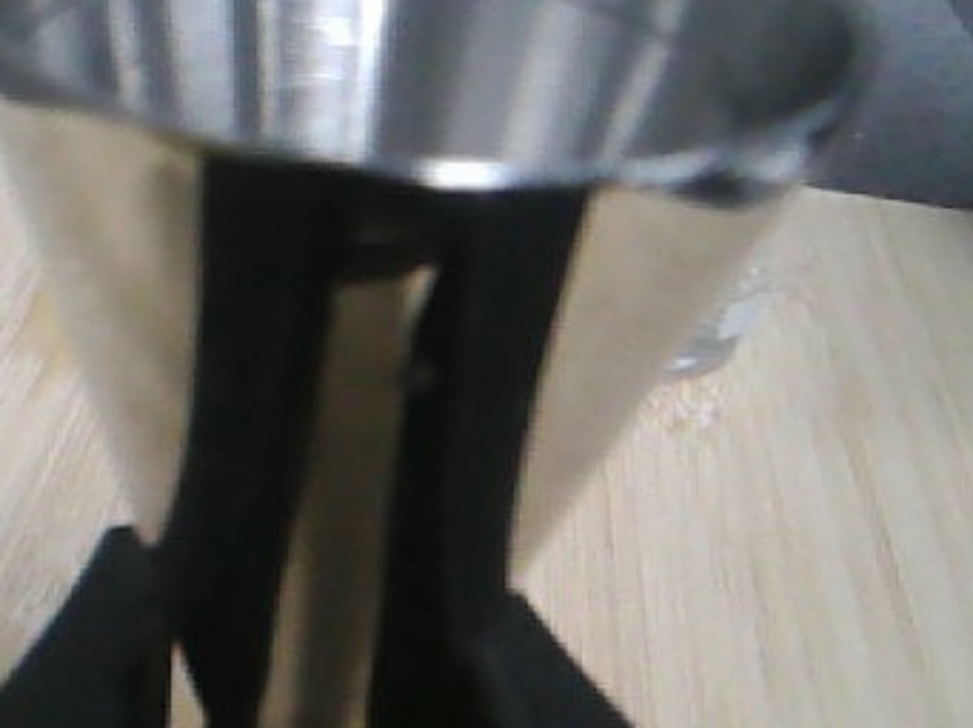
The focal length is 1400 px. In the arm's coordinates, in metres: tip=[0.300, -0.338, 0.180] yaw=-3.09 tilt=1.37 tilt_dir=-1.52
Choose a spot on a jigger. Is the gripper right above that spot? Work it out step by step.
Jigger: pixel (395, 127)
Where the gripper would land: (293, 634)
Offset right in the picture ≈ 0.003 m
Offset up in the picture ≈ -0.003 m
Picture right, in the arm's axes = (cos(yaw), sin(yaw)) = (cos(-3.09), sin(-3.09)) = (-0.999, -0.052)
Picture up, in the arm's axes = (-sin(yaw), cos(yaw)) = (0.052, -0.999)
Move = offset right · picture right + offset up · picture up = 0.003 · (-0.999, -0.052) + (-0.003) · (0.052, -0.999) = (-0.003, 0.003) m
Target = tip + move = (0.300, -0.338) + (-0.003, 0.003) = (0.297, -0.335) m
Distance to move = √((-0.003)² + 0.003²) = 0.004 m
Lined up (within 0.02 m)? 0.004 < 0.02, so yes
